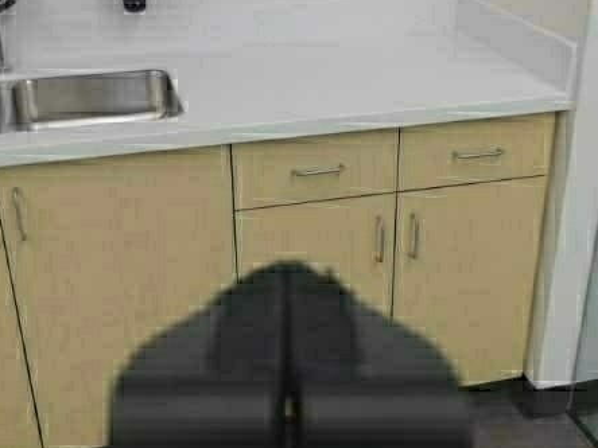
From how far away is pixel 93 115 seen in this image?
1.953 meters

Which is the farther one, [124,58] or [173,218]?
[124,58]

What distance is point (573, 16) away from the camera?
1679 millimetres

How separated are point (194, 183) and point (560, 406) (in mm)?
1003

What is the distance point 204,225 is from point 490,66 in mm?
705

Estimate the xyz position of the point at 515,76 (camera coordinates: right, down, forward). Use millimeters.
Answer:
(439, -301, 1829)

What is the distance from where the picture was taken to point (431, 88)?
5.795ft

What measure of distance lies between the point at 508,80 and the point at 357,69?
313mm

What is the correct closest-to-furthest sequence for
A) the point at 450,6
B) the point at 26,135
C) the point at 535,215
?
the point at 26,135 → the point at 535,215 → the point at 450,6

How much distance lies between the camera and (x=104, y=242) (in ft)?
5.414

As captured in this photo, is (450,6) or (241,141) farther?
(450,6)

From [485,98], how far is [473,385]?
68.7cm

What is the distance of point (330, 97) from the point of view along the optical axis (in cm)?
172.6

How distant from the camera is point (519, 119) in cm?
172.7

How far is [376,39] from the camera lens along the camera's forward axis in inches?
83.23

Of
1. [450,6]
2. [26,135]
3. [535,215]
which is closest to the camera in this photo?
[26,135]

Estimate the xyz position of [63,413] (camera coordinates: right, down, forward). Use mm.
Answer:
(-476, 385, 1798)

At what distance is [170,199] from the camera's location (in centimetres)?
163.7

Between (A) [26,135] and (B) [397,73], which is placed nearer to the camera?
(A) [26,135]

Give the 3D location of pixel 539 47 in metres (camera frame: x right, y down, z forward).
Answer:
(0.480, -0.352, 1.797)

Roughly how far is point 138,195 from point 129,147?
0.107m

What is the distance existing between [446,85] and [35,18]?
0.895 m

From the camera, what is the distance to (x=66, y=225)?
1.619 metres
